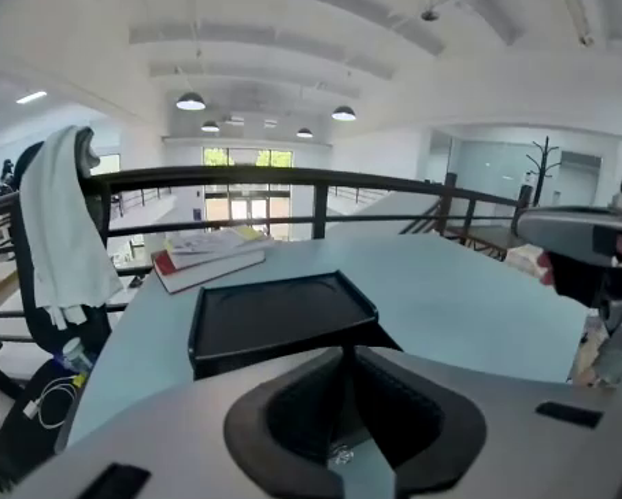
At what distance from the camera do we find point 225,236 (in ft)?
2.041

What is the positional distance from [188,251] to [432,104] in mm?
5121

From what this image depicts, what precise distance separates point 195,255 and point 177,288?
0.297 feet

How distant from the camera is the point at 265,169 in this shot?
87.4cm

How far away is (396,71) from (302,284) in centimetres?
619.5

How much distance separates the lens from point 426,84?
10.961 feet

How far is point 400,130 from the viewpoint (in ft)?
14.468

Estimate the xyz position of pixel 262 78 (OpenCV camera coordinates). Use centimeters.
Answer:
(-142.9, -434.4, 448.9)

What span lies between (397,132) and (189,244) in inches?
217.89

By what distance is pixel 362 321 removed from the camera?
278 millimetres

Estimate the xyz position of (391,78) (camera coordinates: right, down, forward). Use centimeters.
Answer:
(186.3, -447.6, 416.3)

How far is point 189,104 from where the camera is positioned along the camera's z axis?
122.84 inches

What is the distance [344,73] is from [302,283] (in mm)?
6163

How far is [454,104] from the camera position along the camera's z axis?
115.66 inches

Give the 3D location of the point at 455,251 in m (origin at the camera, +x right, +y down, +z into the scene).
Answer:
(0.621, 0.008, 0.752)

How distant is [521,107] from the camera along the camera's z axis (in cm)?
181.5

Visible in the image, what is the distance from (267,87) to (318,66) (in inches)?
67.37

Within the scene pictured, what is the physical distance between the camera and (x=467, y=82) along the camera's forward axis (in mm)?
2510
